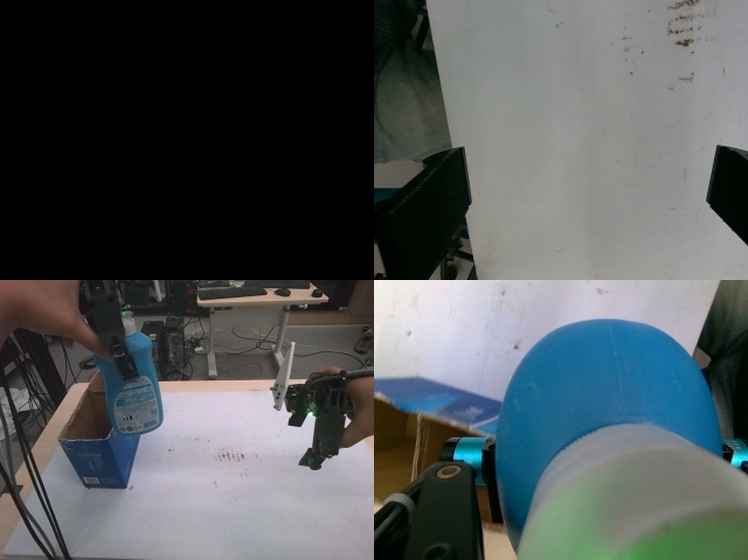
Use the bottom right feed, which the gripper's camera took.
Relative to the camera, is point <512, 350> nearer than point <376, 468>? no
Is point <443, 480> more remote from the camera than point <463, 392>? no
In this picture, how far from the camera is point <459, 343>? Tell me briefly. 37.2 cm, roughly.
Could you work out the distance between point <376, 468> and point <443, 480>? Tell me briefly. Looks like 27.6 cm.
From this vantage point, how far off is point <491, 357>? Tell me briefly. Roughly 37.5 cm.
